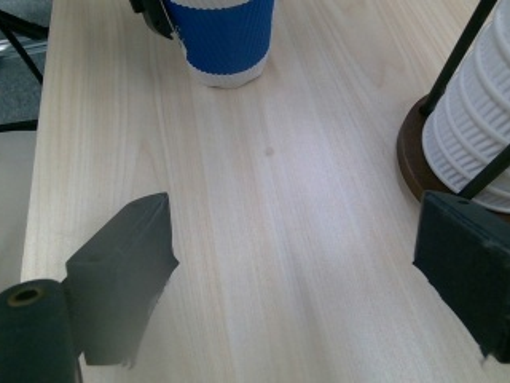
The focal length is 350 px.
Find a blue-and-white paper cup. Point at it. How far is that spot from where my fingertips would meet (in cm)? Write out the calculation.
Where the fingertips would meet: at (291, 211), depth ≈ 11.2 cm
Blue-and-white paper cup: at (223, 27), depth ≈ 19.7 cm
Forward = object depth - fingertip depth = 19.7 - 11.2 = 8.5 cm
Right of the fingertips ≈ -3.2 cm
Down from the fingertips ≈ -9.9 cm
Total distance = sqrt(forward^2 + right^2 + down^2) = sqrt(8.5^2 + (-3.2)^2 + (-9.9)^2) = 13.4 cm
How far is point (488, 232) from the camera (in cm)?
7.4
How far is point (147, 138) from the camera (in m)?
0.227
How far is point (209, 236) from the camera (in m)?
0.195
